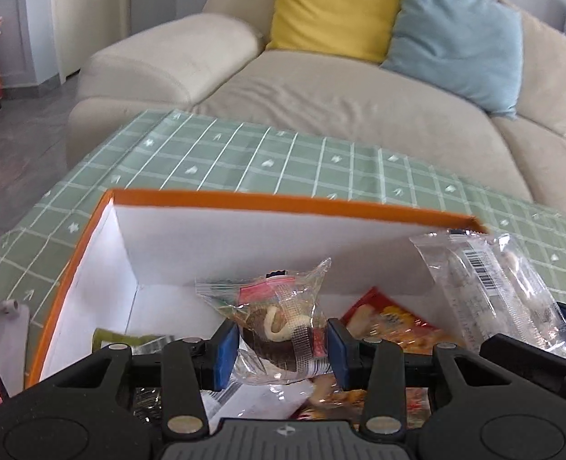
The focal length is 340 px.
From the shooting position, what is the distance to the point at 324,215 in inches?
9.61

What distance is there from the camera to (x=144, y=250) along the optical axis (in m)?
0.262

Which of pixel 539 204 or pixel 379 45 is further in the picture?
pixel 379 45

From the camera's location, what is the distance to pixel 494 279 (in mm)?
130

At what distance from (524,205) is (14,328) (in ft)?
2.454

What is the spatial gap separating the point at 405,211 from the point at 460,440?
0.690 ft

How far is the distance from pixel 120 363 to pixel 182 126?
0.508 metres

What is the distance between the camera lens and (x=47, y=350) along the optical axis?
13.4 centimetres

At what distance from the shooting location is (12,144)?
1.254m

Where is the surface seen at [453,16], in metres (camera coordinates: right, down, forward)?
(0.500, -0.638, 0.758)

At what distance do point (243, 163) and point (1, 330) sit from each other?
1.197 feet

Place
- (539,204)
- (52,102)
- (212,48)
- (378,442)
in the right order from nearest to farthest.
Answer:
(378,442), (539,204), (212,48), (52,102)

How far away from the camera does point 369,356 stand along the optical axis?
0.338ft

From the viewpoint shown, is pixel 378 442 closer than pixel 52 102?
Yes

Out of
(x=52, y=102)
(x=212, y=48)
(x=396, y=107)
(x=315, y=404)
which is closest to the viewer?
(x=315, y=404)

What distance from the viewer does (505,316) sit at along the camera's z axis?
11.5cm

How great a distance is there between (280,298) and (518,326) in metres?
0.105

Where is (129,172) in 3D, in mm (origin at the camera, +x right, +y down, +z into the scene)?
(-208, -80, 421)

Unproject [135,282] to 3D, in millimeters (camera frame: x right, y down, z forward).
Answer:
(-136, 47, 287)

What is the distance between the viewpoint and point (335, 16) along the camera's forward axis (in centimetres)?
87.2

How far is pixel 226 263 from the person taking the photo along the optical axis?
27.6 centimetres

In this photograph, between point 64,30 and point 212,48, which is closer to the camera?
point 212,48

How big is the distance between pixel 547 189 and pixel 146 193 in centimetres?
77.1
